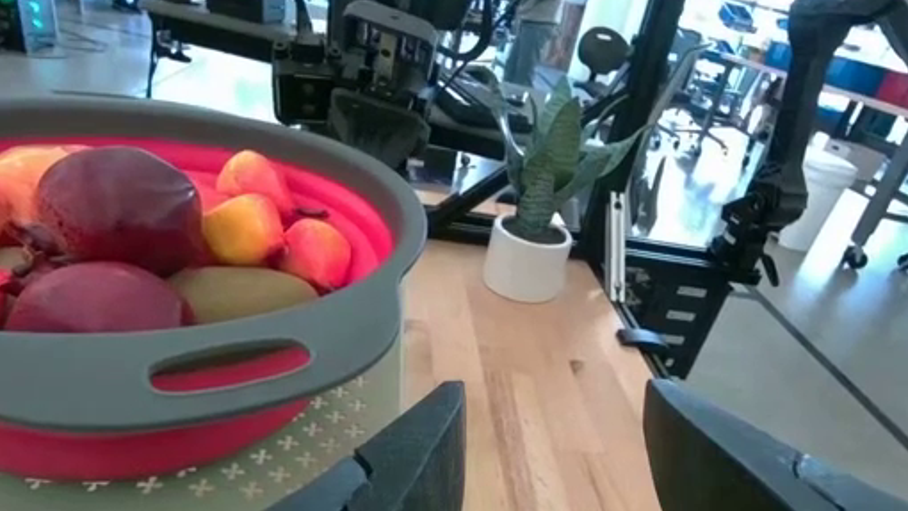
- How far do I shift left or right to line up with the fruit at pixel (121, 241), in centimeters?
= 13.0 left
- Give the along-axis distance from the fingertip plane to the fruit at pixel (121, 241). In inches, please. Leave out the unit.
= 3.2
